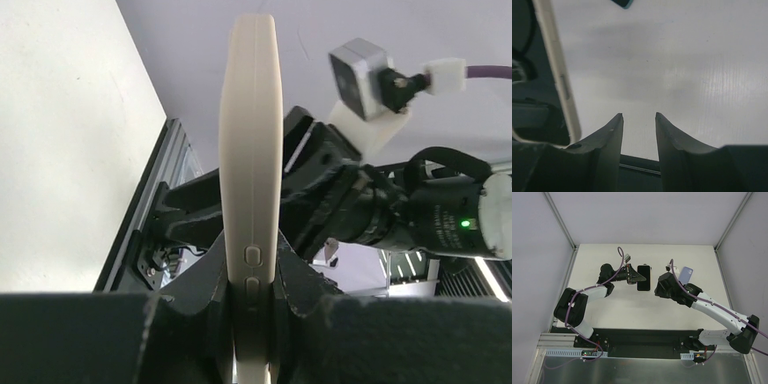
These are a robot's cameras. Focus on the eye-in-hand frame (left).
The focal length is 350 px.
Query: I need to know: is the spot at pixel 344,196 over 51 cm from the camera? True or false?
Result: False
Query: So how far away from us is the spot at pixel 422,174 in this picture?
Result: 0.28 m
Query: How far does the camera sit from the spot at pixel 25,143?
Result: 0.34 m
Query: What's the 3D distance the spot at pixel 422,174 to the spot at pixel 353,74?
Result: 0.12 m
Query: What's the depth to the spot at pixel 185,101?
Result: 0.76 m
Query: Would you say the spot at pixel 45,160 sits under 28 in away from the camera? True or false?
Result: True
